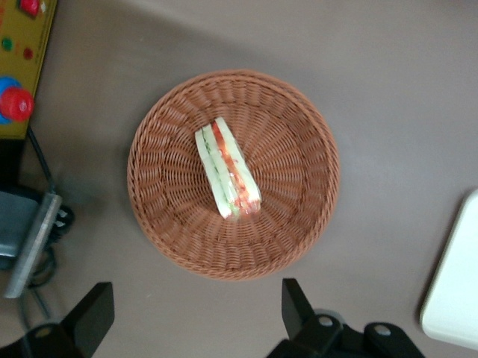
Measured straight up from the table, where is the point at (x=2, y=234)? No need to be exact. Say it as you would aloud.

Seventy millimetres

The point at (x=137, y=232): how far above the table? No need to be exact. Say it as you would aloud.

Zero millimetres

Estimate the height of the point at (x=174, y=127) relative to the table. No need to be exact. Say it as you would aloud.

Eighteen millimetres

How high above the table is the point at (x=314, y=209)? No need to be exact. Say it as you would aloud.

Thirty-six millimetres

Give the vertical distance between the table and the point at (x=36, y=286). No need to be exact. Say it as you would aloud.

Fifteen millimetres

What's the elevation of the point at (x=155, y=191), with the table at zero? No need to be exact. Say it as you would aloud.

Twenty millimetres

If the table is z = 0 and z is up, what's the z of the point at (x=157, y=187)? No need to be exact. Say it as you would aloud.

Sixteen millimetres

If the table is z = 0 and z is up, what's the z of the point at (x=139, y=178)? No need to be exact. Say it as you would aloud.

Forty-six millimetres

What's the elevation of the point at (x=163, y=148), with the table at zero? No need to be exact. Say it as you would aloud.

Seventeen millimetres

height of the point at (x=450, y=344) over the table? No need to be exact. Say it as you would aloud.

Zero millimetres

